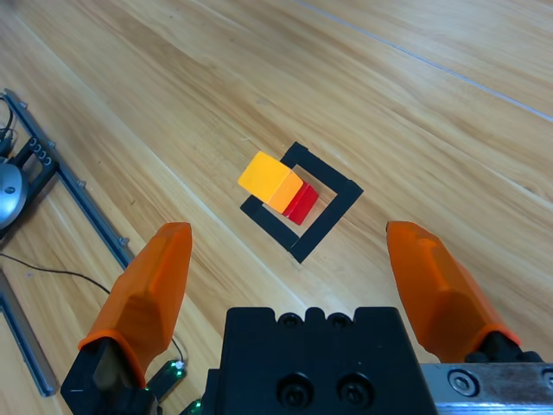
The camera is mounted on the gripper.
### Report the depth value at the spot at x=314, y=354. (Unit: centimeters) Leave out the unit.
7.2

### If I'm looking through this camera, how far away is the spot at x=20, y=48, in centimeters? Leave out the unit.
68.0

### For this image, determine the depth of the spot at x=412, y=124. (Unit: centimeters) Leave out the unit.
35.5

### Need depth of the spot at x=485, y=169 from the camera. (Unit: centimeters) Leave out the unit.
31.9

